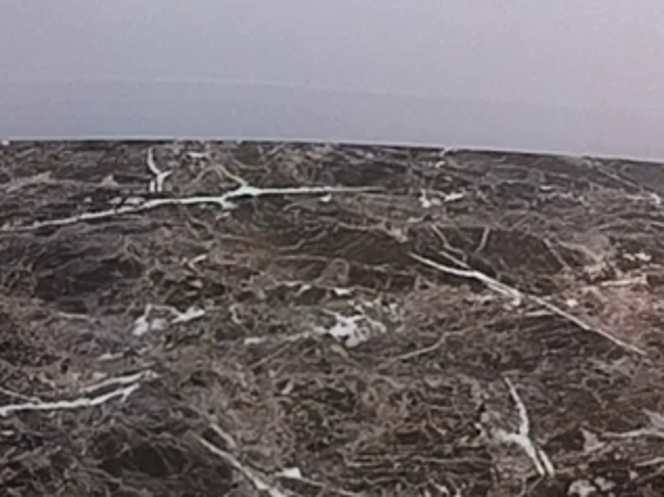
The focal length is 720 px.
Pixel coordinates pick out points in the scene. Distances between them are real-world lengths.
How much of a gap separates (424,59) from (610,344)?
30.9 cm

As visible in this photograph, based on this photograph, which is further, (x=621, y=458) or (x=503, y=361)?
(x=503, y=361)

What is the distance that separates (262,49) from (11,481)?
41.1cm

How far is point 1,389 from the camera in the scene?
337mm

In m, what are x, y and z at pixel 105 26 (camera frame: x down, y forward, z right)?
(-0.182, 0.550, -0.184)

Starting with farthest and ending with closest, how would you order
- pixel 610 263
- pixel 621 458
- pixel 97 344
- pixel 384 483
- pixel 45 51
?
pixel 45 51, pixel 610 263, pixel 97 344, pixel 621 458, pixel 384 483

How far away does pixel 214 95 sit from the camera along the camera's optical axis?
602 mm

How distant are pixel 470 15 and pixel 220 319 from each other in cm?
36.4

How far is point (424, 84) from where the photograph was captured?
0.632m

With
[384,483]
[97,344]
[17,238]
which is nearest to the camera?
[384,483]

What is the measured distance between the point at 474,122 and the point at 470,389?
1.130 ft

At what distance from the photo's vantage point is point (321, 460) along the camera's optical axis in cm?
33.1

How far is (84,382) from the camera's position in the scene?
1.147 ft

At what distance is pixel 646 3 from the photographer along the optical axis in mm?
622

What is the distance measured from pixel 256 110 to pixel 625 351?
1.196ft

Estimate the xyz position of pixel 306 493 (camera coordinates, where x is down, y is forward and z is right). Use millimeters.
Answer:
(111, 313, -11)

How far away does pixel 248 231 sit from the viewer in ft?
1.591

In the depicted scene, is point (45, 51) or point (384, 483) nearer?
point (384, 483)

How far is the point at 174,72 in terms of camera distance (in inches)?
23.01

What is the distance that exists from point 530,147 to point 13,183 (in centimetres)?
47.7

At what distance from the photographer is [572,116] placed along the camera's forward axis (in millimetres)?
677

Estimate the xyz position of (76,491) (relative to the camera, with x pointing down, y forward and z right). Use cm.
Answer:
(10.8, 29.4, -11.3)
